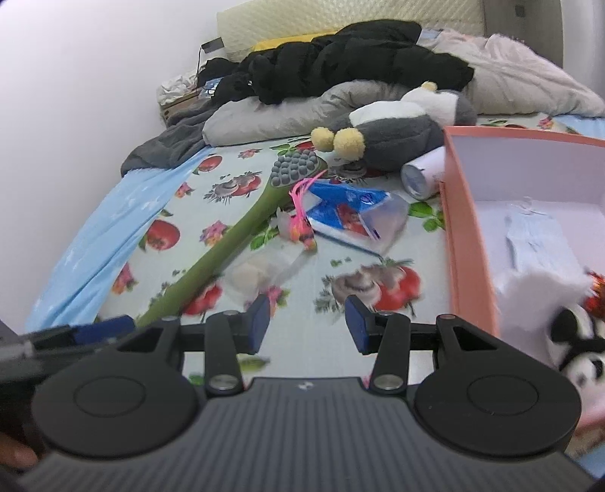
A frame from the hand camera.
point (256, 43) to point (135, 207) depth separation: 96.4 cm
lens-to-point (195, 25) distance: 154.2 cm
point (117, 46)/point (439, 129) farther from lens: point (117, 46)
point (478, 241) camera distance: 17.1 cm
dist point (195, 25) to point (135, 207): 180.3 cm
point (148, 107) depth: 151.5 cm
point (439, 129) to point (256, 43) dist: 172.5 cm
